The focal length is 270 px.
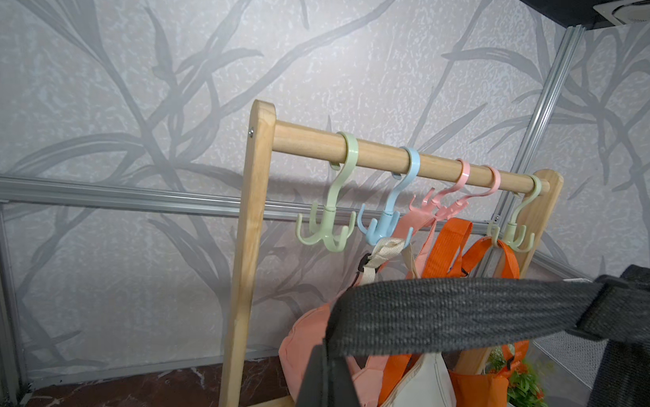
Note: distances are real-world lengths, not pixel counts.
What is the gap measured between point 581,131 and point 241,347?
0.943 metres

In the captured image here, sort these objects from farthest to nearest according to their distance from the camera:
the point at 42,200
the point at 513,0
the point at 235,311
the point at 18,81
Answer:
the point at 513,0 > the point at 42,200 > the point at 18,81 > the point at 235,311

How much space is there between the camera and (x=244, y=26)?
19.15 inches

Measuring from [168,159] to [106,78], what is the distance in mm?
146

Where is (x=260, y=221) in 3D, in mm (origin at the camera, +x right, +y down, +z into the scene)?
(-64, 17, 265)

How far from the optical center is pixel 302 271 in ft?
2.327

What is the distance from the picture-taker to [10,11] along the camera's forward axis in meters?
0.383

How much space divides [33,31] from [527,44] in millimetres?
1027

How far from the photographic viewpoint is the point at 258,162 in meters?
0.247

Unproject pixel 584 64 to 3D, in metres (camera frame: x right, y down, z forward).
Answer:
(0.699, -0.350, 0.715)

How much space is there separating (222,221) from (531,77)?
90.2cm

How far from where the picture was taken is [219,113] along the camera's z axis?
519 millimetres

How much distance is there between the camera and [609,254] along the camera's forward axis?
2.100ft

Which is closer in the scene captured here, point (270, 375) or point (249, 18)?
point (249, 18)

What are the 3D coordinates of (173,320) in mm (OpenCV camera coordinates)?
(-353, 255, 620)

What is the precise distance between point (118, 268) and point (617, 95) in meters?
1.202

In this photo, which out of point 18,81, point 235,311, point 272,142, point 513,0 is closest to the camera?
point 272,142

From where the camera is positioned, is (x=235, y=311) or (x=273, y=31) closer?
(x=235, y=311)

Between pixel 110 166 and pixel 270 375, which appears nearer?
pixel 110 166

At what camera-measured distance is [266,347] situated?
73.8cm

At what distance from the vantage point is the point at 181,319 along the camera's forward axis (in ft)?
2.062

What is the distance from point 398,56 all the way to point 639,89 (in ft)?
1.875

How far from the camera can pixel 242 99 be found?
1.724 ft
